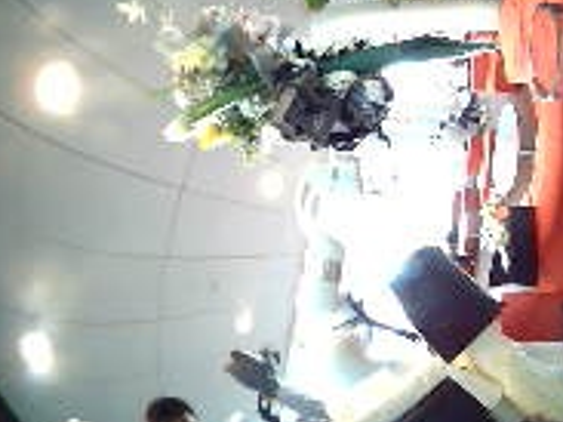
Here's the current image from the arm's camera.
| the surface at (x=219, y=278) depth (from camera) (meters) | 2.6 |
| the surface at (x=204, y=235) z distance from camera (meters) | 2.4 |
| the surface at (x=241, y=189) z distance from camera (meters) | 2.7 |
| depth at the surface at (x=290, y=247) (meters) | 3.7 |
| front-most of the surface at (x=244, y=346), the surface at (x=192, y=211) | surface at (x=192, y=211) |
